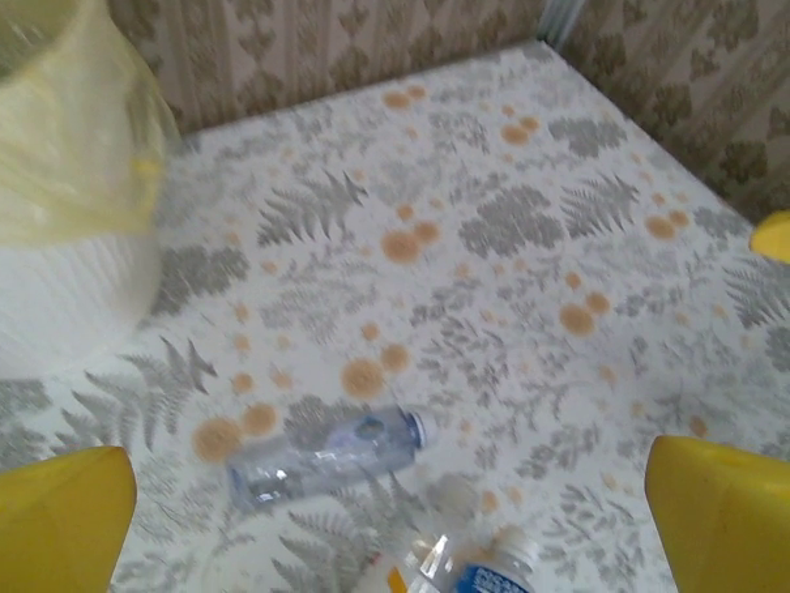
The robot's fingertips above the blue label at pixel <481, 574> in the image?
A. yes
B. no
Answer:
A
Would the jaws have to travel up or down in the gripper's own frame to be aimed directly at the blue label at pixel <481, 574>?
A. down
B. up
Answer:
A
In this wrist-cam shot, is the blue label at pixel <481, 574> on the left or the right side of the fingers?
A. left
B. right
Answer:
B
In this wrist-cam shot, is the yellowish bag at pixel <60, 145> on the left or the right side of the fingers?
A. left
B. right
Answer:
A
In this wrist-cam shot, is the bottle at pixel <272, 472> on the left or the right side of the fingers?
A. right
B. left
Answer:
B
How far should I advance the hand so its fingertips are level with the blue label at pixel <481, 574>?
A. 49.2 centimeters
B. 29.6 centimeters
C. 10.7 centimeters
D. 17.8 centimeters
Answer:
D
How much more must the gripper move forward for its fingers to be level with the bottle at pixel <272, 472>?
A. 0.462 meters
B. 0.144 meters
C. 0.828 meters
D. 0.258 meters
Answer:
D
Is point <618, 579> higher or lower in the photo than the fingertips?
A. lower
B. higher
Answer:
A
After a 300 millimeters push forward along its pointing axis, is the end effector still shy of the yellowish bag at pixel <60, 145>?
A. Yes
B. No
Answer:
B
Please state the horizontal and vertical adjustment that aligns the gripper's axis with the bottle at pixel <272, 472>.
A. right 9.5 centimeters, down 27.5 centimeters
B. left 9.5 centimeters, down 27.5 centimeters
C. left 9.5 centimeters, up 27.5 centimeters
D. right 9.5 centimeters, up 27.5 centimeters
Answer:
B
